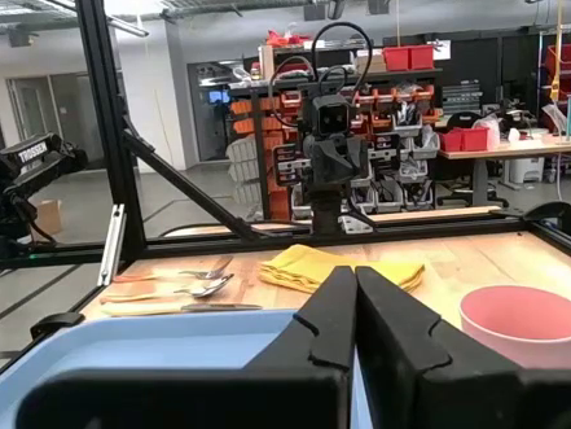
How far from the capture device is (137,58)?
5014 millimetres

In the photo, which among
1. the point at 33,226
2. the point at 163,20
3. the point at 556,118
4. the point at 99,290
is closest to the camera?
the point at 99,290

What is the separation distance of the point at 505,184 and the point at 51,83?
507.4 centimetres

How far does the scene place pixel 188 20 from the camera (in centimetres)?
495.3

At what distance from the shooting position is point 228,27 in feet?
16.22

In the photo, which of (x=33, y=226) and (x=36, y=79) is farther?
(x=36, y=79)

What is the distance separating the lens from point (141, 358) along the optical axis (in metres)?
0.47

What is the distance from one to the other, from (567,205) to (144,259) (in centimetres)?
79.0

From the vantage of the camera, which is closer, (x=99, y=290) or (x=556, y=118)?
(x=99, y=290)

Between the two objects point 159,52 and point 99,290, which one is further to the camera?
point 159,52

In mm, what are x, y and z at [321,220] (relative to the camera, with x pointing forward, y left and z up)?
(770, -68, -12)

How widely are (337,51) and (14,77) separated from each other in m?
4.01

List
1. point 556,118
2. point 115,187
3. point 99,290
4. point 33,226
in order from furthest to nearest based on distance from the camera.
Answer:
1. point 556,118
2. point 33,226
3. point 115,187
4. point 99,290

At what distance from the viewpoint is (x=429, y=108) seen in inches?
93.16

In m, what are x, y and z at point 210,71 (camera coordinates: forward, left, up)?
(5.031, 0.889, 1.702)

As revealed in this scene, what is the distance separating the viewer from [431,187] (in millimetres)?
2448

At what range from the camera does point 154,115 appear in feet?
16.73

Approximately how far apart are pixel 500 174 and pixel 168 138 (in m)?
3.73

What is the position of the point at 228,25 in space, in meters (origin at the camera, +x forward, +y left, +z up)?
(4.939, 0.665, 2.228)

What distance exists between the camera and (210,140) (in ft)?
16.92

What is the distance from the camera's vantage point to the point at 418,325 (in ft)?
0.22

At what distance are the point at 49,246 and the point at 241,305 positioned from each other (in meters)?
0.50

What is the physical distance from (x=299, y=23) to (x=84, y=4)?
4.64 meters
